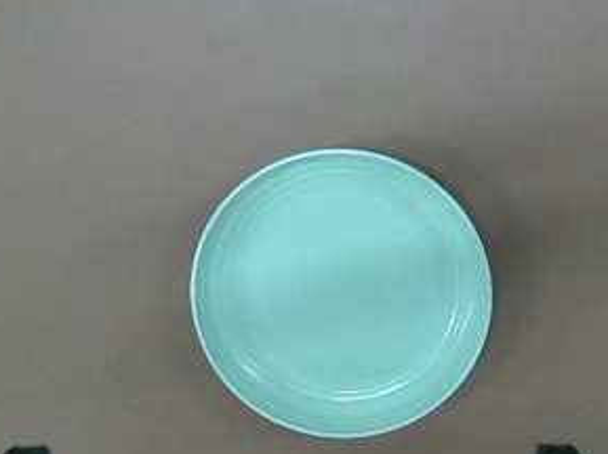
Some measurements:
Find the distance between the green plate @ (337, 272) and the camera. In millimetres, please. Just the number.
552

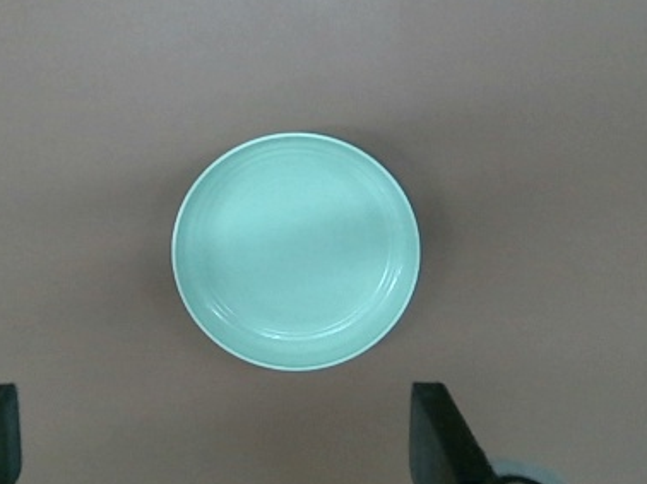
Find the distance between the green plate @ (296, 242) and the camera. In millimetres, please. Just the number.
549

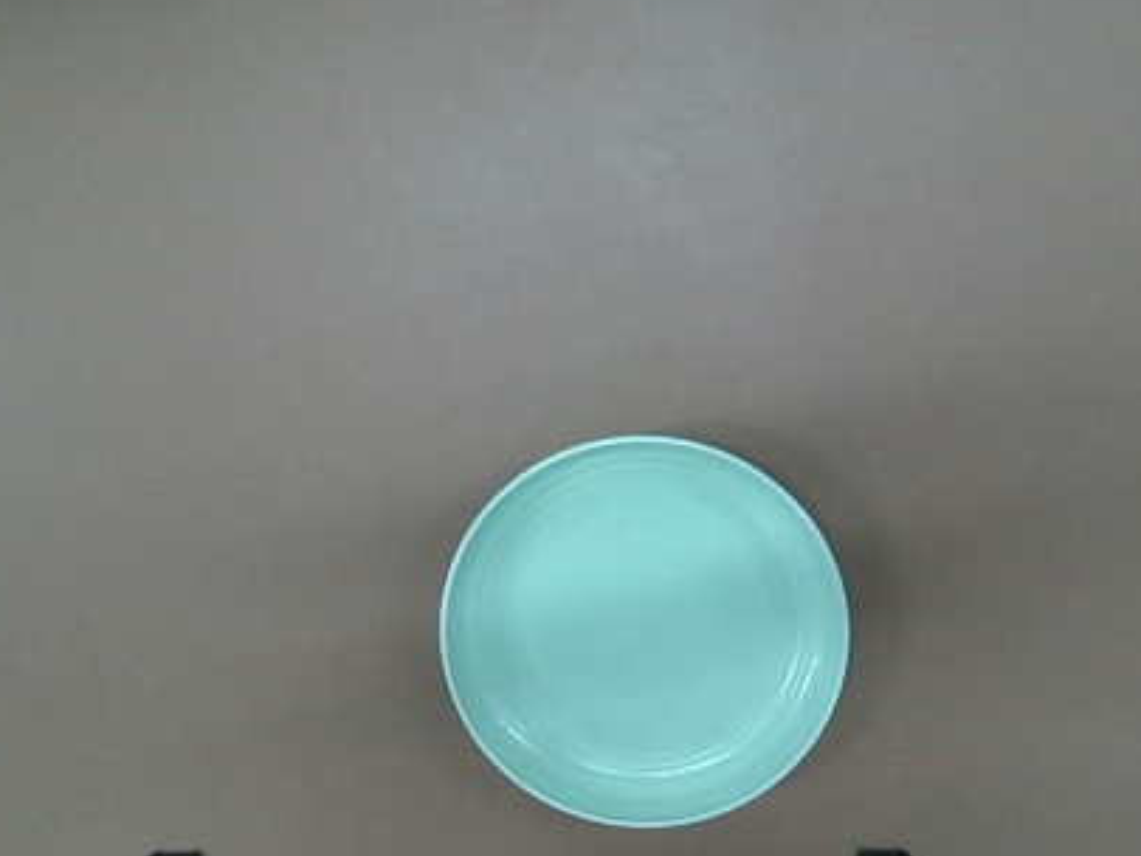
Find the distance between the green plate @ (640, 620) and the camera. In millimetres, please. Just the number.
548

